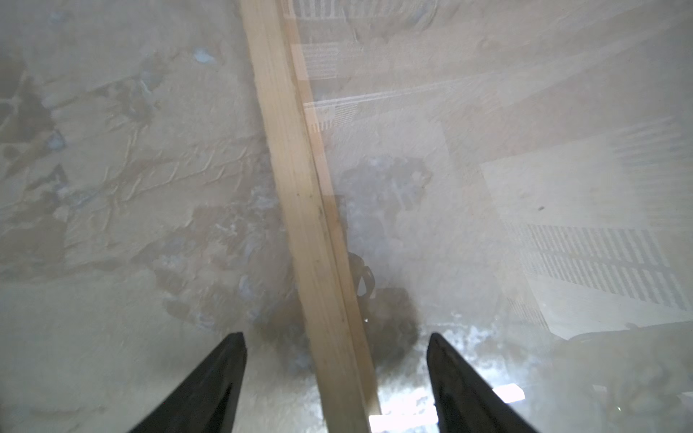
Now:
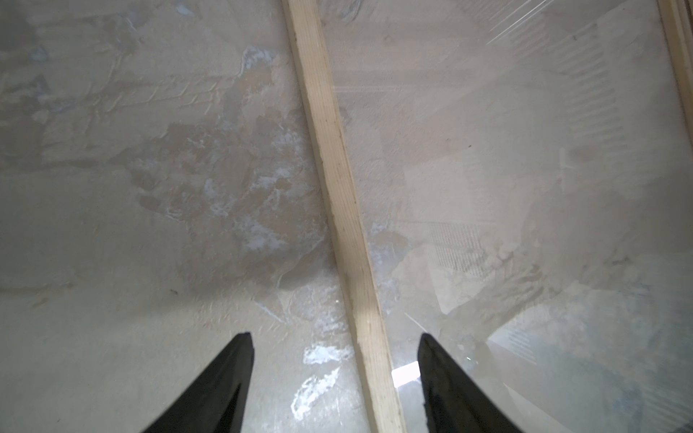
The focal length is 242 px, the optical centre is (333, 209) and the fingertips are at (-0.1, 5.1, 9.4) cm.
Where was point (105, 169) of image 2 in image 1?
[129, 270]
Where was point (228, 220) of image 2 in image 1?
[269, 329]
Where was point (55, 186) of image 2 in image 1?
[80, 294]
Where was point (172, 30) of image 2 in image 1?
[191, 86]
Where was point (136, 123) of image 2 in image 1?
[157, 211]
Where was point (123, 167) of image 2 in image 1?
[146, 267]
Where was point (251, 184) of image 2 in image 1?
[296, 279]
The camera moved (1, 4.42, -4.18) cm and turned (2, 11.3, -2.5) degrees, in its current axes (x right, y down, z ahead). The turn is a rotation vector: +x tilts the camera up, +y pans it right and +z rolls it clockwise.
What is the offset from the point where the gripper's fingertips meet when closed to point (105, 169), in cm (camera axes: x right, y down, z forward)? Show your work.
Same point in image 1: (129, 270)
Lens distortion: small
With the camera's turn undone = (129, 270) rotated by (-2, -11.3, 2.5) degrees = (23, 282)
Parallax in y = 282 − 169 = 113 px
Pixels from centre = 282 − 209 = 73 px
Depth = (focal length × move down − pixels from centre × move ahead) / parallax = (242 × 4.42 − 73 × (-4.18)) / 113 = (1069.64 − (-305.14)) / 113 = 1374.78 / 113 = 12.2 cm
Right of the camera = (x − centre x) × depth / focal length = (105 − 333) × 12.2 / 242 = -11.5 cm
Down from the camera = (y − centre y) × depth / focal length = (169 − 209) × 12.2 / 242 = -2.0 cm
From the fingertips = (right, down, depth) − fingertips = (-11.5, -2.0, 12.2) − (-0.1, 5.1, 9.4) = (-11.4, -7.1, 2.8) cm
Is that point where the fingertips would close? no
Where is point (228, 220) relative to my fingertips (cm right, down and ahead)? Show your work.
Same point in image 1: (269, 329)
Lens distortion: small
With the camera's turn undone = (269, 329) rotated by (-2, -11.3, 2.5) degrees = (206, 346)
Parallax in y = 346 − 220 = 126 px
Pixels from centre = 346 − 209 = 137 px
Depth = (focal length × move down − pixels from centre × move ahead) / parallax = (242 × 4.42 − 137 × (-4.18)) / 126 = (1069.64 − (-572.66)) / 126 = 1642.3 / 126 = 13.0 cm
Right of the camera = (x − centre x) × depth / focal length = (228 − 333) × 13.0 / 242 = -5.6 cm
Down from the camera = (y − centre y) × depth / focal length = (220 − 209) × 13.0 / 242 = 0.6 cm
From the fingertips = (right, down, depth) − fingertips = (-5.6, 0.6, 13.0) − (-0.1, 5.1, 9.4) = (-5.5, -4.5, 3.6) cm
Is that point where the fingertips would close? no
